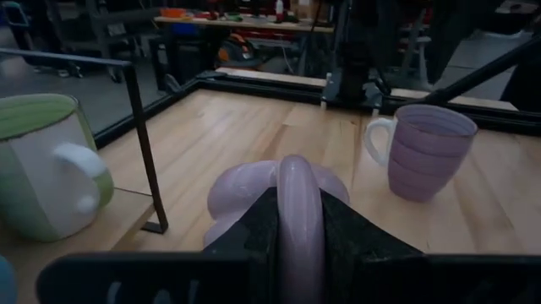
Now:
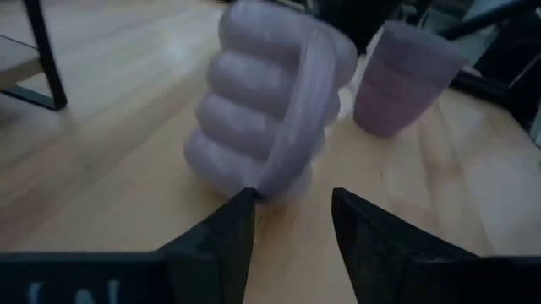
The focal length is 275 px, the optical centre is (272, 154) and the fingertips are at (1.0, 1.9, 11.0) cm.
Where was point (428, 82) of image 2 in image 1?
[448, 156]
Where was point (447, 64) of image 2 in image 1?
[461, 141]
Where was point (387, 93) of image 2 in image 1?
[414, 169]
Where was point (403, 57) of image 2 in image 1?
[419, 139]
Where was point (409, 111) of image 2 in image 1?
[438, 180]
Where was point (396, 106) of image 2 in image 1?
[425, 177]
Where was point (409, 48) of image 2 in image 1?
[423, 133]
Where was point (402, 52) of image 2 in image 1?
[418, 136]
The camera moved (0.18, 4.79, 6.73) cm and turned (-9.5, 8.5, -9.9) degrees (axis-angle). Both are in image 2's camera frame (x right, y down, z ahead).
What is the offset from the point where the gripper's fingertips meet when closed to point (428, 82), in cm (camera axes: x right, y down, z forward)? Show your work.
Match in image 1: (448, 156)
Lens distortion: small
Corrected for the turn = (448, 156) rotated by (9.5, -8.5, 9.9) degrees = (397, 137)
Disparity in y = 137 - 82 = 55 px
Pixels from centre = 137 - 154 = -17 px
Depth = (focal length · move down - pixels from centre · move ahead) / disparity = (275 · 4.79 - (-17) · 6.73) / 55 = (1317.25 - (-114.41)) / 55 = 1431.66 / 55 = 26.0 cm
Right of the camera ≈ 14.9 cm
Down from the camera ≈ -6.9 cm
Offset = (right, down, depth) - fingertips = (14.9, -6.9, 26.0) - (1.0, 1.9, 11.0) = (13.9, -8.8, 15.0) cm
Between the fingers? no
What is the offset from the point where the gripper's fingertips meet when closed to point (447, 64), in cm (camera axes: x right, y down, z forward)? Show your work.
Match in image 1: (461, 141)
Lens distortion: small
Corrected for the turn = (461, 141) rotated by (9.5, -8.5, 9.9) degrees = (411, 125)
Disparity in y = 125 - 64 = 61 px
Pixels from centre = 125 - 154 = -29 px
Depth = (focal length · move down - pixels from centre · move ahead) / disparity = (275 · 4.79 - (-29) · 6.73) / 61 = (1317.25 - (-195.17)) / 61 = 1512.42 / 61 = 24.8 cm
Right of the camera ≈ 16.0 cm
Down from the camera ≈ -8.3 cm
Offset = (right, down, depth) - fingertips = (16.0, -8.3, 24.8) - (1.0, 1.9, 11.0) = (15.0, -10.2, 13.8) cm
Between the fingers? no
